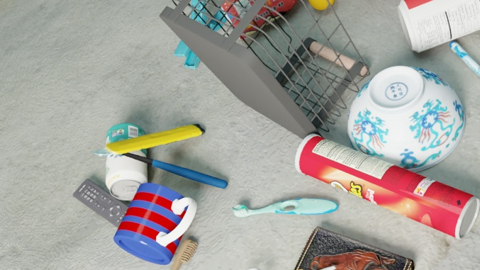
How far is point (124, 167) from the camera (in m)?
0.862
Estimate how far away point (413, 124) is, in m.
0.737
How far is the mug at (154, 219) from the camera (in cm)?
79.1
